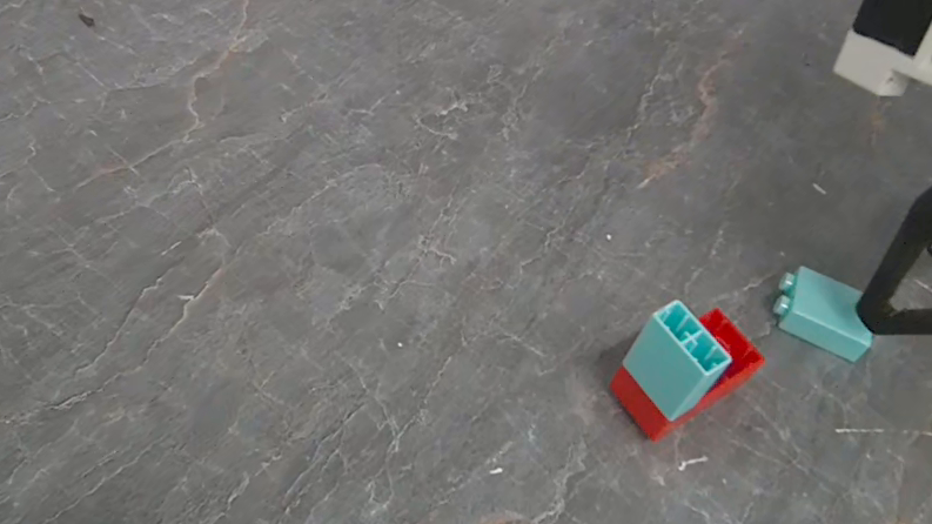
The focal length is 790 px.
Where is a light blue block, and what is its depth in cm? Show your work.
Pixel: (674, 362)
Endpoints: (642, 389), (705, 331)
Apparent size = √((705 - 642)² + (389 - 331)²) = 86 px
True size ≈ 3.7 cm
Depth = focal length × true size / apparent size = 790 × 3.7 / 86 = 34.0 cm
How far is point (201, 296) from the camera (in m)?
0.389
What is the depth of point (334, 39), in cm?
51.4
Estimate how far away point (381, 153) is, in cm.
45.7
